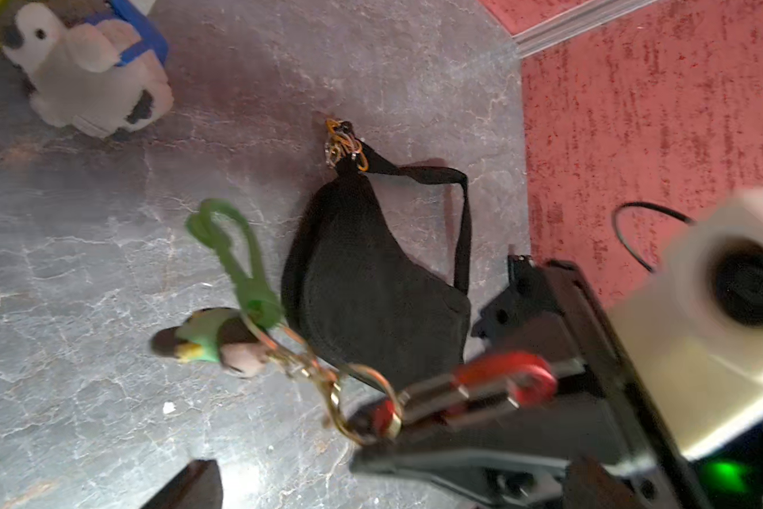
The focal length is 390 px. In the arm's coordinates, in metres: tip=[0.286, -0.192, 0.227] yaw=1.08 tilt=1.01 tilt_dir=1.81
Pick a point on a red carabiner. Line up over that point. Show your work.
Red carabiner: pixel (493, 382)
Spot straight below the gripper: (118, 378)
Error right in the picture ≈ 0.044 m
Error up in the picture ≈ 0.016 m
Picture right, in the arm's axes = (cos(yaw), sin(yaw)) = (cos(1.08), sin(1.08)) = (0.471, 0.882)
Picture up, in the arm's axes = (-sin(yaw), cos(yaw)) = (-0.882, 0.471)
Move = error right * picture right + error up * picture up = 0.044 * (0.471, 0.882) + 0.016 * (-0.882, 0.471) = (0.007, 0.046) m
Target = tip + move = (0.286, -0.192) + (0.007, 0.046) = (0.293, -0.146) m
Length of the move = sqrt(0.007^2 + 0.046^2) = 0.047 m
Already lined up (within 0.02 m)? 0.047 >= 0.02, so no
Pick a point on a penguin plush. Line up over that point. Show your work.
Penguin plush: pixel (81, 49)
Spot straight below the gripper: (118, 378)
Error right in the picture ≈ -0.042 m
Error up in the picture ≈ 0.155 m
Picture right, in the arm's axes = (cos(yaw), sin(yaw)) = (cos(1.08), sin(1.08)) = (0.471, 0.882)
Picture up, in the arm's axes = (-sin(yaw), cos(yaw)) = (-0.882, 0.471)
Move = error right * picture right + error up * picture up = -0.042 * (0.471, 0.882) + 0.155 * (-0.882, 0.471) = (-0.156, 0.036) m
Target = tip + move = (0.286, -0.192) + (-0.156, 0.036) = (0.130, -0.156) m
Length of the move = sqrt((-0.156)^2 + 0.036^2) = 0.160 m
Already lined up (within 0.02 m)? 0.160 >= 0.02, so no
